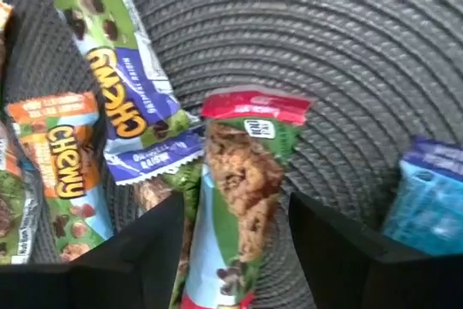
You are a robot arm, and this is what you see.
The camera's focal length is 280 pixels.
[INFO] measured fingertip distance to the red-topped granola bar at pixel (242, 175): 0.019 metres
